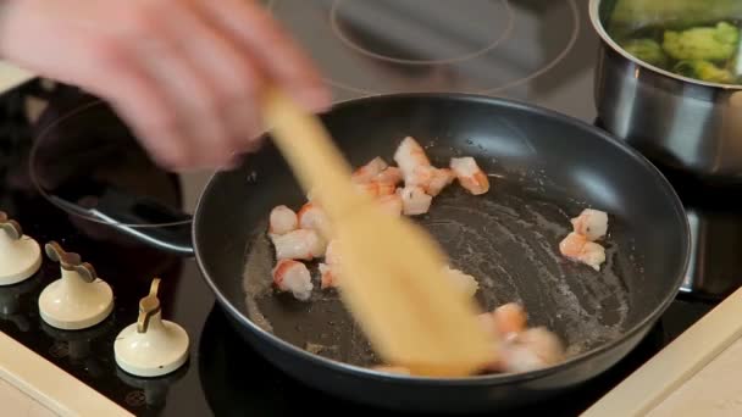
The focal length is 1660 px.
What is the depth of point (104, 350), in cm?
91.5
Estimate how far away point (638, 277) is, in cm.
96.1
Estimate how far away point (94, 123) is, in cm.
111.0
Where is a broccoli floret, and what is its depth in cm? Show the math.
Location: (703, 43)
Endpoints: (663, 45), (738, 39)
Span in the image = √((738 − 663)² + (45 − 39)²) = 75 px
True span ≈ 4.9 cm
Depth = focal length × true span / span in the image = 1660 × 4.9 / 75 = 108.5 cm
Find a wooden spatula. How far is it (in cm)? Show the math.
Location: (382, 261)
Endpoints: (267, 95), (463, 373)
Span in the image = √((463 − 267)² + (373 − 95)²) = 340 px
True span ≈ 17.5 cm
Depth = focal length × true span / span in the image = 1660 × 17.5 / 340 = 85.4 cm
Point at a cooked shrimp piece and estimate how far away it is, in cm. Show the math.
Location: (531, 350)
Endpoints: (500, 357), (560, 343)
Span in the image = √((560 − 500)² + (357 − 343)²) = 62 px
True span ≈ 3.3 cm
Depth = focal length × true span / span in the image = 1660 × 3.3 / 62 = 88.4 cm
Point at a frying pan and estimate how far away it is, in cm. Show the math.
Location: (470, 235)
Endpoints: (138, 235), (685, 231)
Span in the image = √((685 − 138)² + (235 − 231)²) = 547 px
True span ≈ 32.4 cm
Depth = focal length × true span / span in the image = 1660 × 32.4 / 547 = 98.3 cm
